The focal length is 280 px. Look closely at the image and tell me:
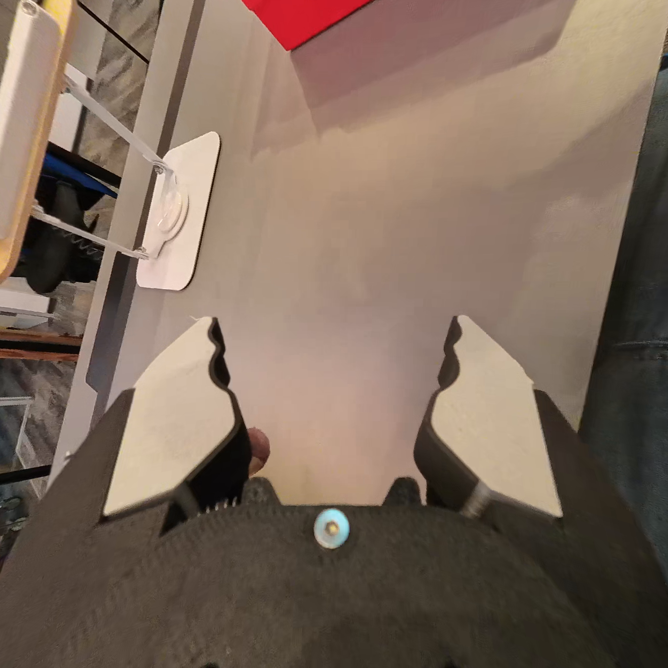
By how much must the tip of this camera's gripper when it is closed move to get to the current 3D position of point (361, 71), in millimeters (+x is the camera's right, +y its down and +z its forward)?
(26, -236, 120)

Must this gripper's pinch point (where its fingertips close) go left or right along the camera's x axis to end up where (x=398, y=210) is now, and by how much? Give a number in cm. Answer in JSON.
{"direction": "right", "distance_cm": 5.1}

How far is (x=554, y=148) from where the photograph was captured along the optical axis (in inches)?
6.76

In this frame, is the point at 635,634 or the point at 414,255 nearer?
the point at 635,634

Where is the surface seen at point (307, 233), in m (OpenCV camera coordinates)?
(-0.026, -0.098, 0.274)

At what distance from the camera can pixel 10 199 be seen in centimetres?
25.7

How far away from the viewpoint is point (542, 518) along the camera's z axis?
0.177ft

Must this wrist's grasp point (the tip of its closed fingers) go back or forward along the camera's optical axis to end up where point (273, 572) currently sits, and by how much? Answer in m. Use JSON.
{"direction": "back", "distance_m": 0.099}

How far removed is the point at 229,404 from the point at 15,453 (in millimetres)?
4815

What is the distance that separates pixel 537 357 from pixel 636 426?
0.07 meters

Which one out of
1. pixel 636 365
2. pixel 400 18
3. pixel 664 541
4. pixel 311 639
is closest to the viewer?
pixel 311 639

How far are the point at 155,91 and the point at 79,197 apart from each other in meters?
1.49

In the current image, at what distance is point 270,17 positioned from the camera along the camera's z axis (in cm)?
28.8

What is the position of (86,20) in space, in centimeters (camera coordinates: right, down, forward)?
(-307.8, -390.4, 348.4)

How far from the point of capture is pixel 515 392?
0.265 feet

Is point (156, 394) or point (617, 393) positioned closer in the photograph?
point (156, 394)

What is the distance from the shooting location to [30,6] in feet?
0.82

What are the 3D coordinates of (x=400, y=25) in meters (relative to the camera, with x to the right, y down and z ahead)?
(0.058, -0.270, 0.246)

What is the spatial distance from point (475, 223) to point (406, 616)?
0.684ft

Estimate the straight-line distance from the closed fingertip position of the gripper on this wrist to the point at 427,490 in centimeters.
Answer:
13.3

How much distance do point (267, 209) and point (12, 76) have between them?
0.23 m

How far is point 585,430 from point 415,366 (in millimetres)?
116

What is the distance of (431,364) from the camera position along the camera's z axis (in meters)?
0.19

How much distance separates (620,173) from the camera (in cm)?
15.3

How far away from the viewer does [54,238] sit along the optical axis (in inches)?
52.07

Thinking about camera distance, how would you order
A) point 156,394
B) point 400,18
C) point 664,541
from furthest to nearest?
point 400,18
point 664,541
point 156,394
